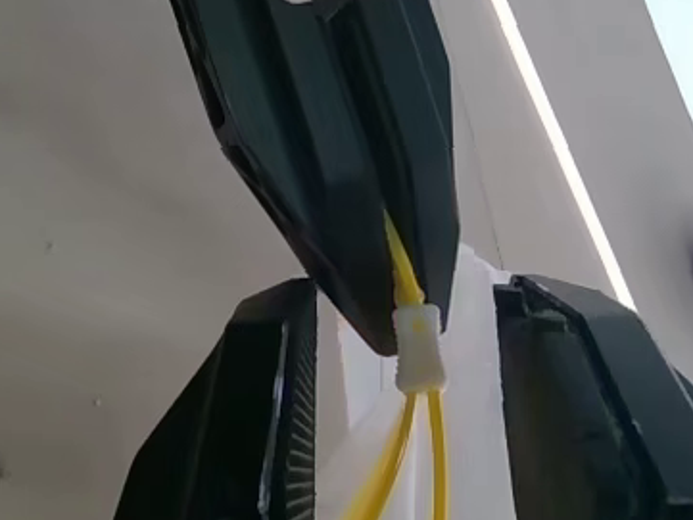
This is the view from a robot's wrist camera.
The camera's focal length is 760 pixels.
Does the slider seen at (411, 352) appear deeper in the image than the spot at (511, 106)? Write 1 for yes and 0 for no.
0
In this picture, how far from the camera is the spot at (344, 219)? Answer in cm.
approx. 10.3 centimetres
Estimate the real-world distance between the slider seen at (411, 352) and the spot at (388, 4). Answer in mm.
approx. 50 millimetres
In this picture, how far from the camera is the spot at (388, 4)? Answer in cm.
approx. 10.9 centimetres
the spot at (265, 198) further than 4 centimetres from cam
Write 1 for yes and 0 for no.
1
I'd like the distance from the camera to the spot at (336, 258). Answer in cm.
approx. 10.3 centimetres
